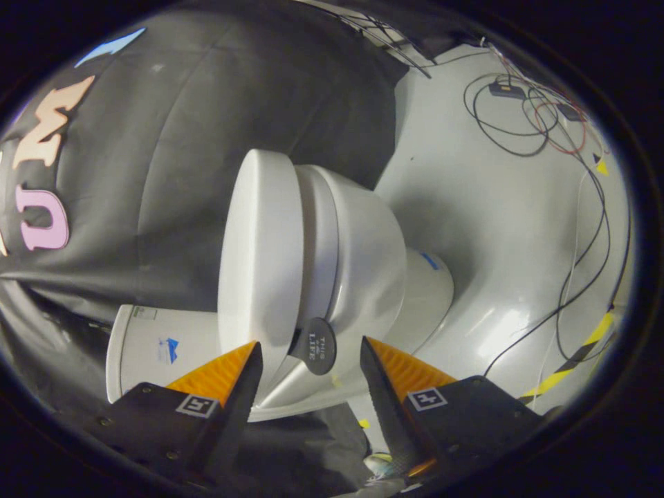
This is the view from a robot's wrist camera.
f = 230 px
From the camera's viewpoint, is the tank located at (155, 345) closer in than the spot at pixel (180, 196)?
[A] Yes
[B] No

A

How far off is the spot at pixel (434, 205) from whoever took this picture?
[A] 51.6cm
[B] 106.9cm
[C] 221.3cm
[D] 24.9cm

A

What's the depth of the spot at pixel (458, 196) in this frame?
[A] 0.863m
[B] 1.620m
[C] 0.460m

C

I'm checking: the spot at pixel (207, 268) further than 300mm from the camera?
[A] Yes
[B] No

A

